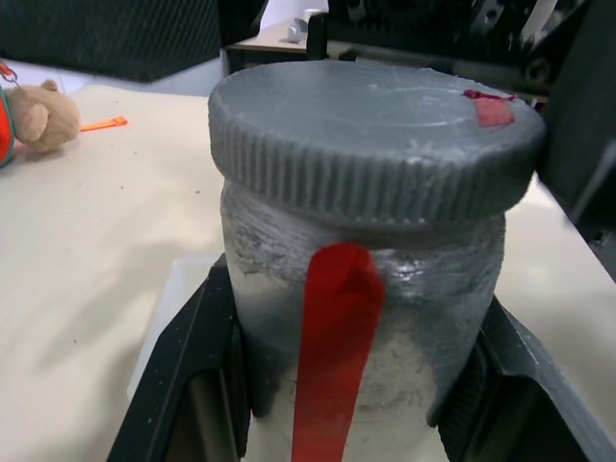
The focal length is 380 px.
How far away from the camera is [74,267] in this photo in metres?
0.302

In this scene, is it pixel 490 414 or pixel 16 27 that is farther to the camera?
pixel 16 27

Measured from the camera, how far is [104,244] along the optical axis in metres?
0.326

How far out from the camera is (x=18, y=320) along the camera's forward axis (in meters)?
0.256

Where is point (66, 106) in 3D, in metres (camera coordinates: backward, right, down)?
(-0.441, -0.284, -0.149)

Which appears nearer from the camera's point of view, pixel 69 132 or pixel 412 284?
pixel 412 284

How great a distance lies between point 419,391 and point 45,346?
25.8 centimetres

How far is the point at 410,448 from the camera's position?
70 millimetres

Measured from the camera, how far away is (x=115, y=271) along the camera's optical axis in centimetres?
29.8

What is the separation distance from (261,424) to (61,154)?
0.507 m

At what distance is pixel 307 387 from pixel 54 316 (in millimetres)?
267

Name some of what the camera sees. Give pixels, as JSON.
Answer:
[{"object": "small clear plastic jar", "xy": [361, 319]}, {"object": "round grey lid", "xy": [375, 135]}]

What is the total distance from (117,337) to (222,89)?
23.1 cm

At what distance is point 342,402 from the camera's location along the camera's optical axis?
6.1 cm

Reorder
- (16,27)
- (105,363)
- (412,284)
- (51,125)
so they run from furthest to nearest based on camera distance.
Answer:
(51,125)
(105,363)
(16,27)
(412,284)

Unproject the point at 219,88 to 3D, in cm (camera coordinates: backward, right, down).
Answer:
(-6.3, -1.5, -2.4)

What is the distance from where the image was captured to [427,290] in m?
0.054

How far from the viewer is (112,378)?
0.719ft
